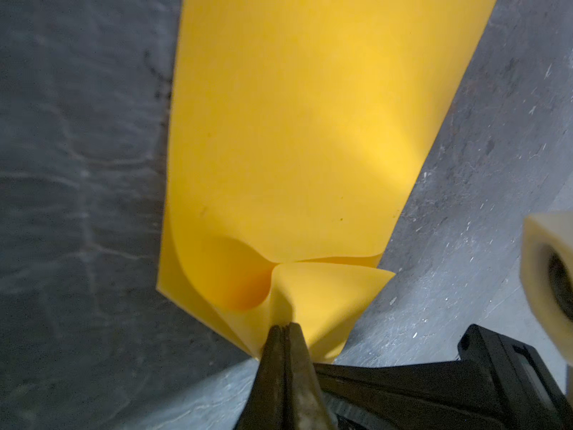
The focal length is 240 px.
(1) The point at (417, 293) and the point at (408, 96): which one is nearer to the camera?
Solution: The point at (408, 96)
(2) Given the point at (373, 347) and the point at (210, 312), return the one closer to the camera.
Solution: The point at (210, 312)
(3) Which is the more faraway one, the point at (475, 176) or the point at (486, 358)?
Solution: The point at (475, 176)
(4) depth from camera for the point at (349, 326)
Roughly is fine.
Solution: 13 cm
